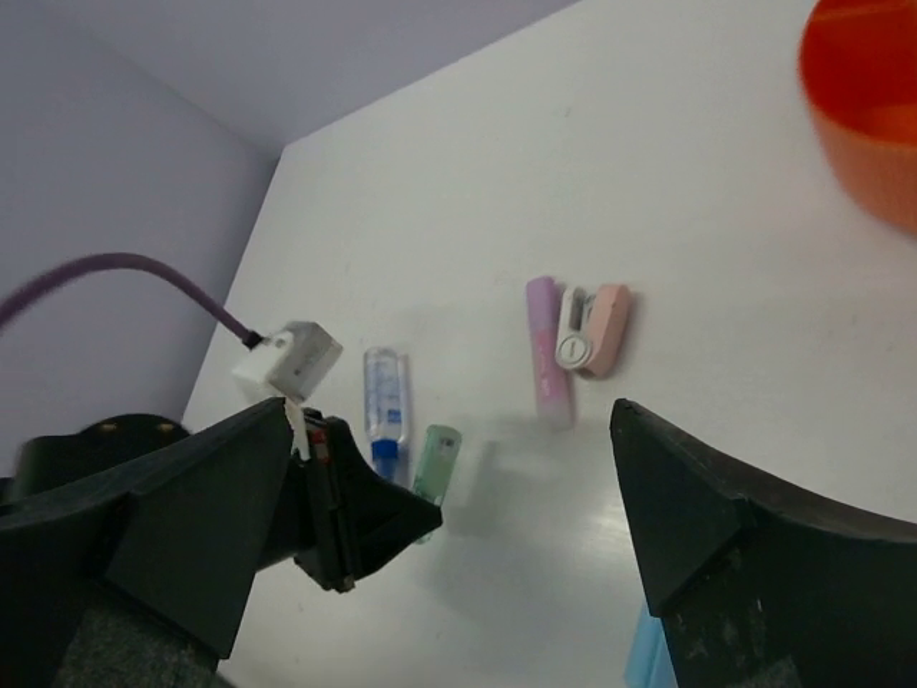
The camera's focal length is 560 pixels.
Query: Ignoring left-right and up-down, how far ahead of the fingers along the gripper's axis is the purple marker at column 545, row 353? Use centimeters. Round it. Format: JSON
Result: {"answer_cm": 17}
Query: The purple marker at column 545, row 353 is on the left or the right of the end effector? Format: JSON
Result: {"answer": "right"}
